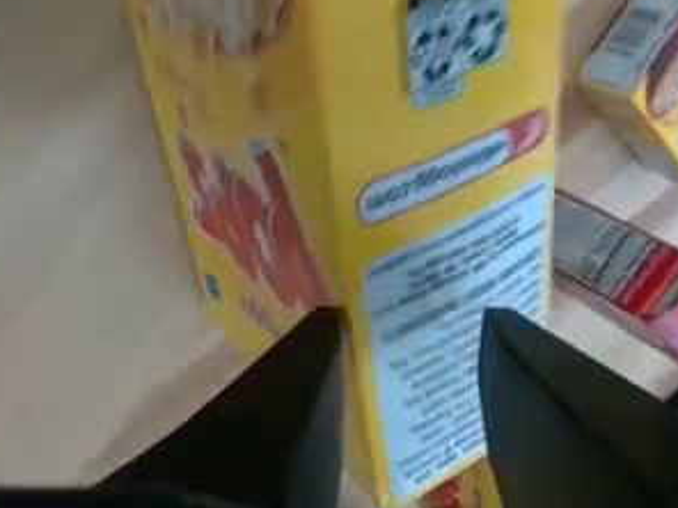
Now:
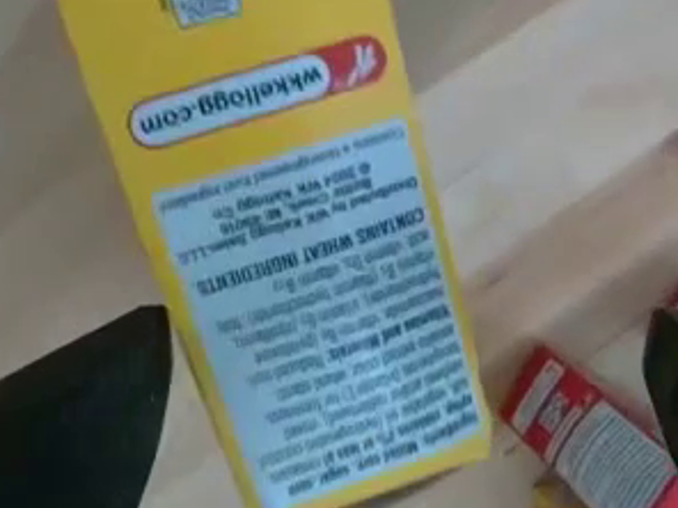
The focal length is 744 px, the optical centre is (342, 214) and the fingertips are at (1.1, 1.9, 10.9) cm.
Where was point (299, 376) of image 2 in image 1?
[440, 393]
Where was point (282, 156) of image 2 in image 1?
[466, 219]
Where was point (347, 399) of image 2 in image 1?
[469, 404]
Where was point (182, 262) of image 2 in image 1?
[375, 318]
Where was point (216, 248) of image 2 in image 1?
[403, 302]
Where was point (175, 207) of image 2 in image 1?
[380, 272]
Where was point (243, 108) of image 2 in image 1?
[447, 181]
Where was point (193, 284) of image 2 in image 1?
[380, 336]
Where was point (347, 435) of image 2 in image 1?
[461, 431]
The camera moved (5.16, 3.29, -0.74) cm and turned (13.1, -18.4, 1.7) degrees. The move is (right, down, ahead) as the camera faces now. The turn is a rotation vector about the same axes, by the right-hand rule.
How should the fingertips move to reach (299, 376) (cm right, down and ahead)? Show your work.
Match in image 1: (440, 393)
Lens distortion: small
Corrected for the turn = (440, 393) rotated by (-13.1, 18.4, -1.7) degrees = (737, 613)
Disparity in x = 737 - 299 = 438 px
Pixels from centre = 737 - 342 = 395 px
Depth = (focal length * move right - pixels from centre * move ahead) / disparity = (744 * 5.16 - 395 * (-0.74)) / 438 = (3839.04 - (-292.3)) / 438 = 4131.34 / 438 = 9.4 cm
Right of the camera = (x - centre x) * depth / focal length = (299 - 342) * 9.4 / 744 = -0.5 cm
Down from the camera = (y - centre y) * depth / focal length = (376 - 214) * 9.4 / 744 = 2.0 cm
From the fingertips = (right, down, depth) - fingertips = (-0.5, 2.0, 9.4) - (1.1, 1.9, 10.9) = (-1.6, 0.1, -1.5) cm
Between the fingers? yes
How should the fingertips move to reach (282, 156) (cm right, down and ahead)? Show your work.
Match in image 1: (466, 219)
Lens distortion: small
Corrected for the turn = (466, 219) rotated by (-13.1, 18.4, -1.7) degrees = (747, 397)
Disparity in x = 747 - 282 = 465 px
Pixels from centre = 747 - 342 = 405 px
Depth = (focal length * move right - pixels from centre * move ahead) / disparity = (744 * 5.16 - 405 * (-0.74)) / 465 = (3839.04 - (-299.7)) / 465 = 4138.74 / 465 = 8.9 cm
Right of the camera = (x - centre x) * depth / focal length = (282 - 342) * 8.9 / 744 = -0.7 cm
Down from the camera = (y - centre y) * depth / focal length = (156 - 214) * 8.9 / 744 = -0.7 cm
From the fingertips = (right, down, depth) - fingertips = (-0.7, -0.7, 8.9) - (1.1, 1.9, 10.9) = (-1.8, -2.6, -2.0) cm
Between the fingers? no
